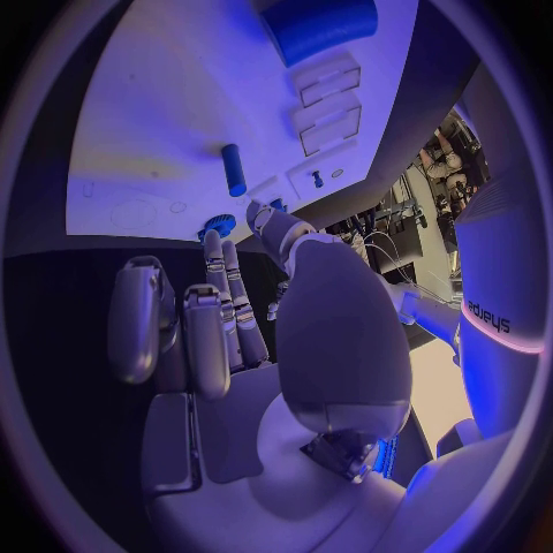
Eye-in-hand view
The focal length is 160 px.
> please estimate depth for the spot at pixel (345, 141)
I'd estimate 165 millimetres.
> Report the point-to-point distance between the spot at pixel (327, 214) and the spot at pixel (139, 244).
Looks like 549 millimetres.
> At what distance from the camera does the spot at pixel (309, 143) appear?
About 136 millimetres.
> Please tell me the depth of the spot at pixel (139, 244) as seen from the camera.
Maybe 238 millimetres.
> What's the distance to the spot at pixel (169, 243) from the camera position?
Around 301 millimetres.
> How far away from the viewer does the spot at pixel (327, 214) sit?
About 514 millimetres from the camera.
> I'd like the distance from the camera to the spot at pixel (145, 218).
That's 166 millimetres.
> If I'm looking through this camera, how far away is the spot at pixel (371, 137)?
That's 166 millimetres.
